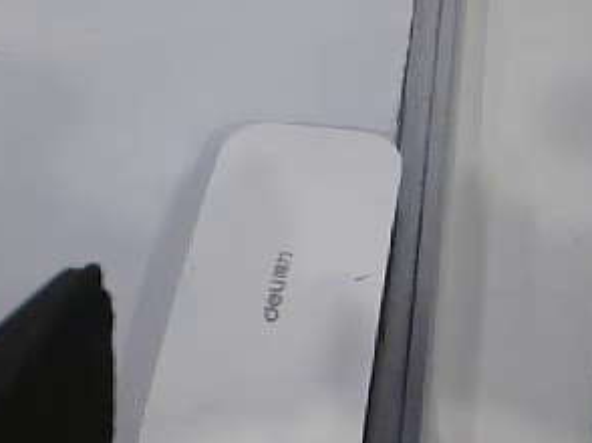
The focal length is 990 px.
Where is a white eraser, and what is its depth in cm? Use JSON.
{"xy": [270, 331], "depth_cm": 28.6}
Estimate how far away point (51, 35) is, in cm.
40.1
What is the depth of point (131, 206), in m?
0.353
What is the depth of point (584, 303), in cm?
32.9
